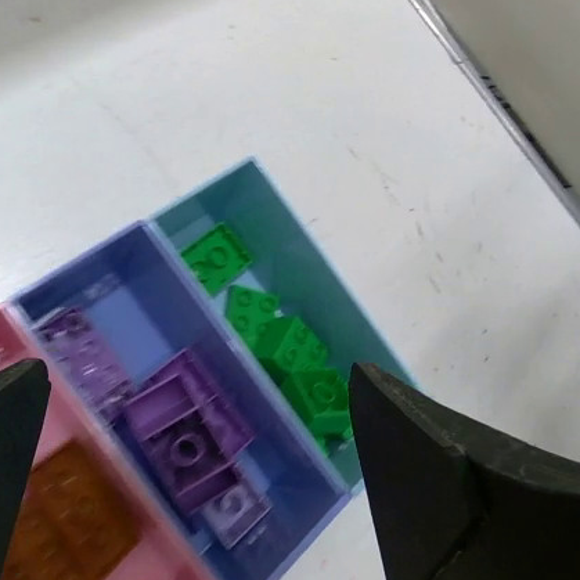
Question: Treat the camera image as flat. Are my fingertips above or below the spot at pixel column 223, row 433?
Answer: In the camera image, the fingertips are above the spot at pixel column 223, row 433.

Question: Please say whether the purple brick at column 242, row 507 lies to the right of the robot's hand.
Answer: yes

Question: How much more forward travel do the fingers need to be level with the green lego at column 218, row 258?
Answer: In the gripper's forward direction, the gap from the tips to the green lego at column 218, row 258 measures 15.6cm.

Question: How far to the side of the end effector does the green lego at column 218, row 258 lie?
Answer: Seen from the wrist camera, the green lego at column 218, row 258 is offset from the fingertips by 0.6cm right.

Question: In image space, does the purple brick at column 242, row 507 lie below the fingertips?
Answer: Yes.

